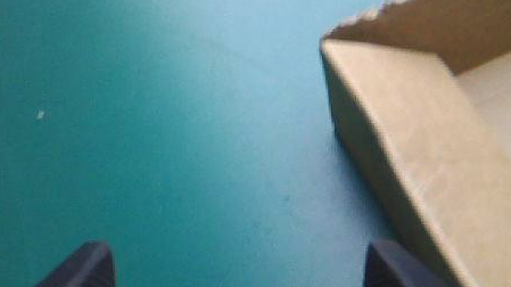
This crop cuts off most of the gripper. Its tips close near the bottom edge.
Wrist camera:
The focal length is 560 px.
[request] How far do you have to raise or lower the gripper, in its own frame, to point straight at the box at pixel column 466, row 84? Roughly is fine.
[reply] 46 mm down
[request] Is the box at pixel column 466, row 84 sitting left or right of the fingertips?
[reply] right
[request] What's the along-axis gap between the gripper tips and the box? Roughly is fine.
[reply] 313 mm
